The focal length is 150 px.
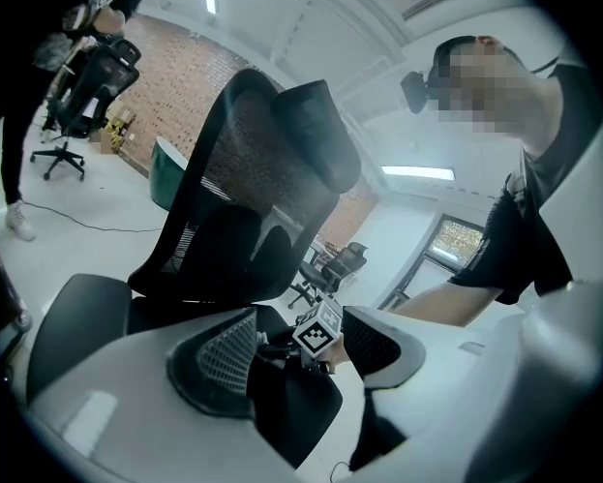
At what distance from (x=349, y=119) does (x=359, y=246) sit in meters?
2.01

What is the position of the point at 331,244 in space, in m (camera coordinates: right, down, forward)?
(0.645, 0.063, 3.100)

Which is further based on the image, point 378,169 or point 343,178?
point 378,169

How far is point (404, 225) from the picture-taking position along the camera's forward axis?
2.46 meters

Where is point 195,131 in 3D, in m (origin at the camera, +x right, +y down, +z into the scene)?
(-1.535, -1.590, 1.522)

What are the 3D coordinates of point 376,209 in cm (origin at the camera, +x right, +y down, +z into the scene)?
(173.9, -74.5, 315.3)

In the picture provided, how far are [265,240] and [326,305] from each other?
23.3 cm

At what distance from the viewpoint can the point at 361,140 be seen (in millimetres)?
2128

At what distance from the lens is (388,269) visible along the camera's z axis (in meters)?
2.33

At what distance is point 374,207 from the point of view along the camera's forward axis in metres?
3.22

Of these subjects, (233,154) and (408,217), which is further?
(408,217)

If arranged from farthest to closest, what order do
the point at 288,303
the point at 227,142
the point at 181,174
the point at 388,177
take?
the point at 388,177, the point at 288,303, the point at 181,174, the point at 227,142

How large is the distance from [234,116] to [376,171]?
3.35 metres

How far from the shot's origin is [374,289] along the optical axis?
93.14 inches

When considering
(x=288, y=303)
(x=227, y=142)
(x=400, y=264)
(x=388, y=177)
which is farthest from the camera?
(x=388, y=177)

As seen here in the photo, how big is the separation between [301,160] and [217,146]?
0.22 m

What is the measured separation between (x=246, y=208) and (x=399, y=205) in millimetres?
3328

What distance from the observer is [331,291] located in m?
1.83

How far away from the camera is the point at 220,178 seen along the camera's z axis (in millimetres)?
256

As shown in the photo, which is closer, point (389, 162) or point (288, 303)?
point (288, 303)

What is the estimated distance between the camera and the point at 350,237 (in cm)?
334.8

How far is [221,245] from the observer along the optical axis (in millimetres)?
316

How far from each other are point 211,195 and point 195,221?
6.1cm
